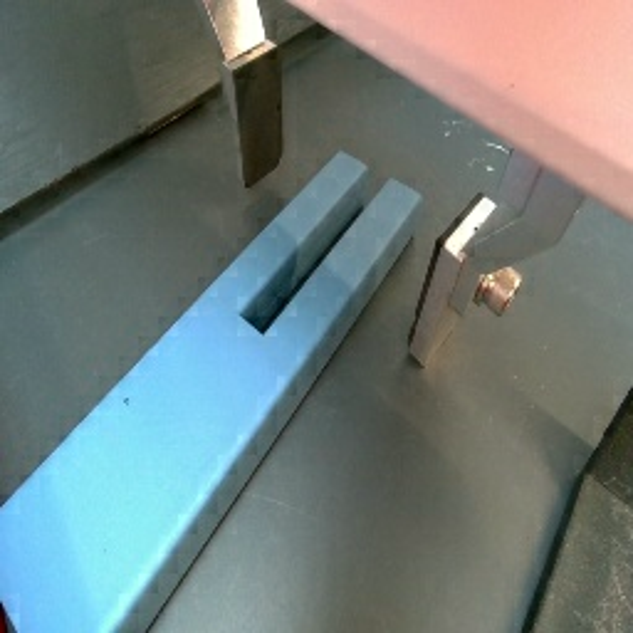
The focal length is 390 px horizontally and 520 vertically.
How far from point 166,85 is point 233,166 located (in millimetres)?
50

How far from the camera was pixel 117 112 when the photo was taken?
7.20 inches

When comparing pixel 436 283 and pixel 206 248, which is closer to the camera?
pixel 436 283

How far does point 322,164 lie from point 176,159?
72mm

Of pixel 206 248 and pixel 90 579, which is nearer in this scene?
pixel 90 579

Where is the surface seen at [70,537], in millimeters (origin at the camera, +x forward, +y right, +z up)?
(89, -55, -38)

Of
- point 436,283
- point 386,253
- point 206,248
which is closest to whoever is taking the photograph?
point 436,283

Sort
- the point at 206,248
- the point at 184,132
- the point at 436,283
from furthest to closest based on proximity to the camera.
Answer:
the point at 184,132
the point at 206,248
the point at 436,283

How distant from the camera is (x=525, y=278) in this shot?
147mm

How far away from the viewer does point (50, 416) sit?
0.122m

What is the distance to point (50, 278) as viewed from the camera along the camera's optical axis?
5.98 inches

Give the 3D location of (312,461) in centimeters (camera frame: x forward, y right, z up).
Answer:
(11.4, 0.1, -3.1)

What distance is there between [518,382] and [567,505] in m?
0.031

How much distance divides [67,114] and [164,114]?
43 mm

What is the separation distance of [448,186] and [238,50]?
3.94 inches

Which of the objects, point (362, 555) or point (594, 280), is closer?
point (362, 555)

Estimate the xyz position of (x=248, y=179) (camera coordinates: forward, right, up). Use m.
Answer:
(0.167, -0.026, 0.045)

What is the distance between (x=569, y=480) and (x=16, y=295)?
19.6cm

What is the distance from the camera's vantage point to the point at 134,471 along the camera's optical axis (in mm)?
97

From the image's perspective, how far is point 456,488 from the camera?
10.9cm

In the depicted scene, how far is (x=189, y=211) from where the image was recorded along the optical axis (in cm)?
17.0

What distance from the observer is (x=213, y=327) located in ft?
0.389

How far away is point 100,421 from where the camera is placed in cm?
10.3
